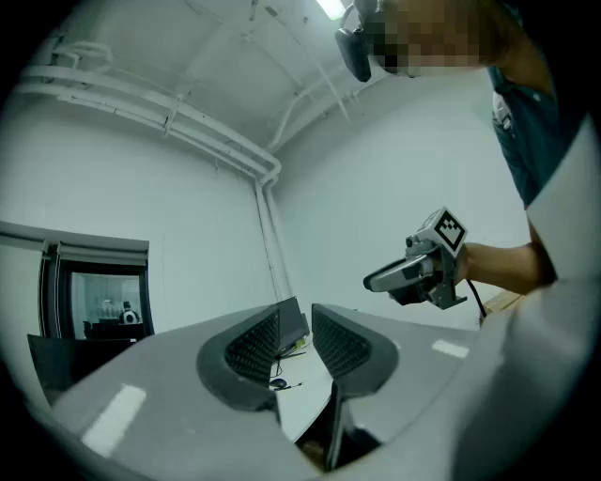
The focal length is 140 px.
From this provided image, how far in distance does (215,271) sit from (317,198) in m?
1.29

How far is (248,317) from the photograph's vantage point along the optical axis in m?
0.09

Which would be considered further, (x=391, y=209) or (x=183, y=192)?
(x=391, y=209)

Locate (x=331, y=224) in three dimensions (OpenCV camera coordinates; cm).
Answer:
(35.0, -17.5, 149.2)

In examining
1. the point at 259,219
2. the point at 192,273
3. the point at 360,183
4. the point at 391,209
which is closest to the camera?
the point at 192,273

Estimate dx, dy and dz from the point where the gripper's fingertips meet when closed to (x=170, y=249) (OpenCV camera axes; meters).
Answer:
(-0.897, 0.010, 0.665)

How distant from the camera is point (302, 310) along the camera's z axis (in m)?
1.53

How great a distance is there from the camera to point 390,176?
123.3 cm

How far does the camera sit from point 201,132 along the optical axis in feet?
3.15

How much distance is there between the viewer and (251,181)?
1.77 meters

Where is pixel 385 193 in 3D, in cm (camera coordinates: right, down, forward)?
(85.9, -46.3, 124.9)

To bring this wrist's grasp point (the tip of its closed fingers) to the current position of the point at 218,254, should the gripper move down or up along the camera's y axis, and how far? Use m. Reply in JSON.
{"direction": "down", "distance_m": 0.062}

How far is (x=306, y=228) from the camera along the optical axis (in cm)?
163.5

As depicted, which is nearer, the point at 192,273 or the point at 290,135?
the point at 192,273

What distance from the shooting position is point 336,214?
1479 millimetres

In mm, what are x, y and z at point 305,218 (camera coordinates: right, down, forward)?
(73, -259, 1655)

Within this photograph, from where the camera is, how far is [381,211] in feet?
4.12

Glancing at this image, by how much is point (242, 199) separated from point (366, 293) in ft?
5.44

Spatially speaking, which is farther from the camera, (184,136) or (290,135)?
(290,135)

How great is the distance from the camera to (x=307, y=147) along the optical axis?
69.82 inches

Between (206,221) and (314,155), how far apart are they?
4.991 feet

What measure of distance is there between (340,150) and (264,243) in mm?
1449

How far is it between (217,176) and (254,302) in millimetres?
1367

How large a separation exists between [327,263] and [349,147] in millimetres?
1411

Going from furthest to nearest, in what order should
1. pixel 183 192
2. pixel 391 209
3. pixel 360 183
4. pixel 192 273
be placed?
pixel 360 183 → pixel 391 209 → pixel 183 192 → pixel 192 273

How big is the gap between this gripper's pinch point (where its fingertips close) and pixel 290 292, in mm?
1485

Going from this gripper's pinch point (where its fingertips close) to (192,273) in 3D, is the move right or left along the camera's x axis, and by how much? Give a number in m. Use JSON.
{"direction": "left", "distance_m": 0.770}
